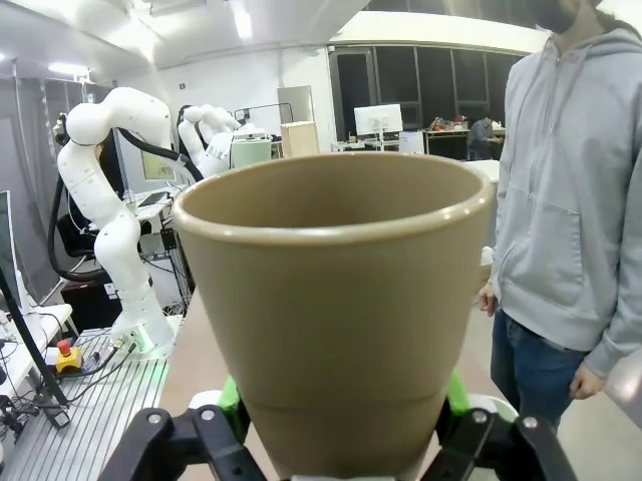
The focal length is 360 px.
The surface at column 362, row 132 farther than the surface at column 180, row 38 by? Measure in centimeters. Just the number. 104
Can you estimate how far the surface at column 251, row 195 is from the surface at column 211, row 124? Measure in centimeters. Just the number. 249
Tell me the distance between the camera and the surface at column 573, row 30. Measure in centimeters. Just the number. 45
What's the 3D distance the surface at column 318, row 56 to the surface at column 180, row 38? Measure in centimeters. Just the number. 252
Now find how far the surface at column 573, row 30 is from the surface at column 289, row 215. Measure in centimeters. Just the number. 70
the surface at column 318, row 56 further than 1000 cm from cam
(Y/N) N.
